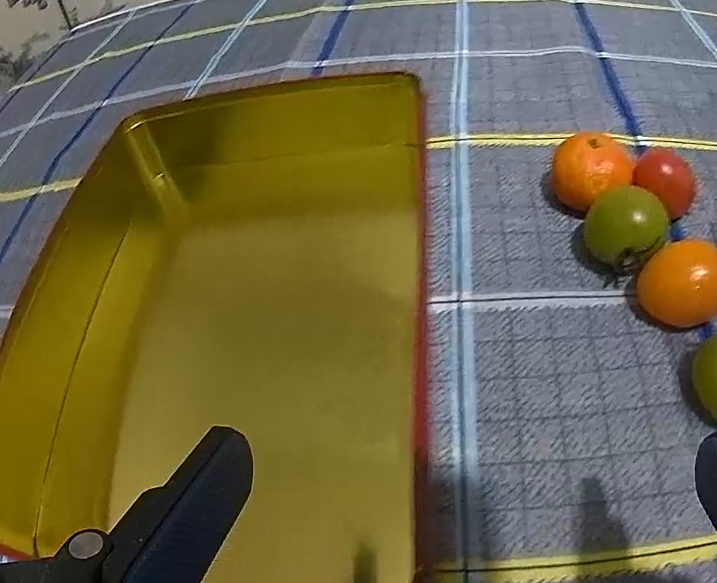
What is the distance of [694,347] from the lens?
177 mm

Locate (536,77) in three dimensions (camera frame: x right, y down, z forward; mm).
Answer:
(112, -142, 311)

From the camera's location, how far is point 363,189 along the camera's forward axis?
26.7 cm

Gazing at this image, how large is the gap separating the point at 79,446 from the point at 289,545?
110 mm

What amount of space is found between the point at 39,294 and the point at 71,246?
0.108 ft

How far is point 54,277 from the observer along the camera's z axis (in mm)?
225

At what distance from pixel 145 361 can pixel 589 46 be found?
0.356 m

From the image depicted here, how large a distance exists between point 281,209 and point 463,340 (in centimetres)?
12.1

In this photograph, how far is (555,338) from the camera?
196mm

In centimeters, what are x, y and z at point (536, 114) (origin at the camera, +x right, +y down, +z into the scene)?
(10.2, -10.6, 28.6)

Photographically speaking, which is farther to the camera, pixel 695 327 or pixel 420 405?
pixel 695 327

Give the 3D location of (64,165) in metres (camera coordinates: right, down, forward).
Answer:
(-0.235, -0.092, 0.357)

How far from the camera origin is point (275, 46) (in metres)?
0.402

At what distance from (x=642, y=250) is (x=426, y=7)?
32.4cm

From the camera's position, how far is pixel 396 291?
225 millimetres

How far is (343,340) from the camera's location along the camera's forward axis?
21.5 cm

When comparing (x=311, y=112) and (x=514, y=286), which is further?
(x=311, y=112)

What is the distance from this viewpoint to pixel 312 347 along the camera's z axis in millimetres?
216

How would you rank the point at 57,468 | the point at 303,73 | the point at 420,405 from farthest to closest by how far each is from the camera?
the point at 303,73, the point at 57,468, the point at 420,405

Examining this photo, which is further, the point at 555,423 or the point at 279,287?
the point at 279,287

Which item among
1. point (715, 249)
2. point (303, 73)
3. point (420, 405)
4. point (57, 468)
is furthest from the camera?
point (303, 73)

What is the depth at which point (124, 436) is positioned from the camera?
0.207 meters

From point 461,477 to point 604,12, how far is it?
399mm
